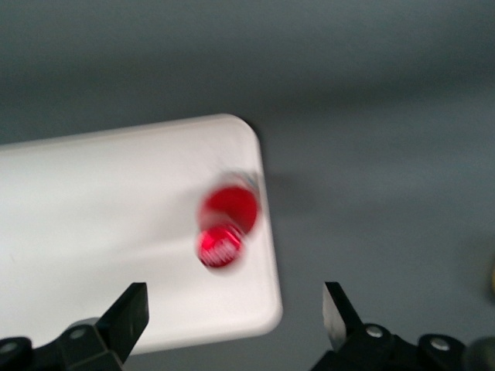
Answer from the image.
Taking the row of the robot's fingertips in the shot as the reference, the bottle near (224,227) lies above it.
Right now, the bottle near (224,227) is 9.3 centimeters from the gripper tips.
